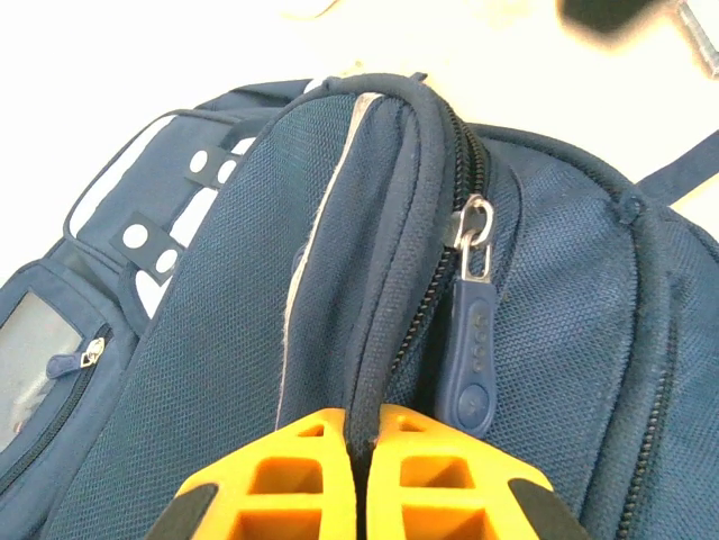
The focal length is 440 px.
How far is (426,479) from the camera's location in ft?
0.238

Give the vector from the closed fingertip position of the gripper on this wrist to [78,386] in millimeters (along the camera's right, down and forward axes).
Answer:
(-142, 26, 127)

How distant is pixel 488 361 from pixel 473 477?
0.131 feet

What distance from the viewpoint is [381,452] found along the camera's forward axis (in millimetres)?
70

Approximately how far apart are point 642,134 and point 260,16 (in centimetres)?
45.0

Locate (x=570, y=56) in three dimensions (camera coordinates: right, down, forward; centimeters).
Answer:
(17.6, -17.2, 35.4)

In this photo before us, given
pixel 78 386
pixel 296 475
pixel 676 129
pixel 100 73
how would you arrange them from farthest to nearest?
1. pixel 100 73
2. pixel 676 129
3. pixel 78 386
4. pixel 296 475

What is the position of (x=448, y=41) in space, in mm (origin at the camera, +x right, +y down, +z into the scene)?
(88, -212, 408)

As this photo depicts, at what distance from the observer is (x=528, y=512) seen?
0.180 feet

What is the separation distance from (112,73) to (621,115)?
571 millimetres

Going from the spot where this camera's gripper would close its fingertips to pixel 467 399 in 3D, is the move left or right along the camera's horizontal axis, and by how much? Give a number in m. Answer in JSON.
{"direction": "right", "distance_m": 0.024}

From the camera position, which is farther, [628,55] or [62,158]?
[62,158]

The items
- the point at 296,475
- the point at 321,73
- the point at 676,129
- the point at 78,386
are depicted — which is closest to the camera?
the point at 296,475

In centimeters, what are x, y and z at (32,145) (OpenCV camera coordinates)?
(-38.1, -14.3, 51.1)

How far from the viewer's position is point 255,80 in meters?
0.460

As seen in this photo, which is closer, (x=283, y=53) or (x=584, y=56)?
(x=584, y=56)

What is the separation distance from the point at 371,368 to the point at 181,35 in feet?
2.185

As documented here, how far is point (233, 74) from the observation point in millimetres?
480

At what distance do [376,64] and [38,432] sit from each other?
0.385 meters

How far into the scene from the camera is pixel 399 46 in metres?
0.423

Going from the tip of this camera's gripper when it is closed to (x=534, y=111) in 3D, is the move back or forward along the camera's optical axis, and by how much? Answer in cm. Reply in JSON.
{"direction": "forward", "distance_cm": 23.9}

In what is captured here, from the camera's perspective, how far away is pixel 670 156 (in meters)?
0.281

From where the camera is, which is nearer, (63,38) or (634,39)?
(634,39)

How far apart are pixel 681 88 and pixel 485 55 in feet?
0.494

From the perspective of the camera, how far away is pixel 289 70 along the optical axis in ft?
1.484

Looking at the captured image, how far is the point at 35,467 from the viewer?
0.205 m

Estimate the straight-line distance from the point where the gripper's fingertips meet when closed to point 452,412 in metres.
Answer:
0.021
